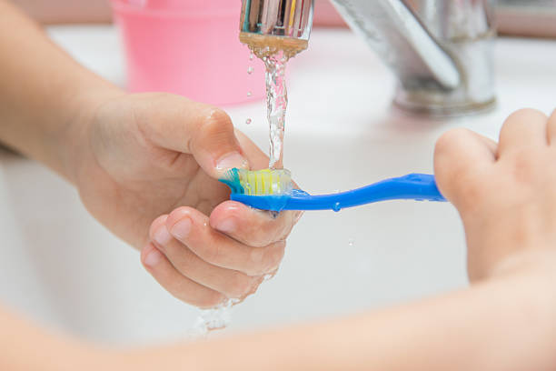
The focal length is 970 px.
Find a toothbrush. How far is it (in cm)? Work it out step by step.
Position in the image: (298, 199)
Endpoints: (220, 179), (445, 199)
Apparent span = sqrt((445 - 220)^2 + (199 - 179)^2) = 226 px
Physical span ≈ 9.5 cm
Distance from the camera = focal length * physical span / apparent span = 970 * 9.5 / 226 = 40.8 cm
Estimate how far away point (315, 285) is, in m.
0.510
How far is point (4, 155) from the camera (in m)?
0.520
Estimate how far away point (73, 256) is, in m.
0.523
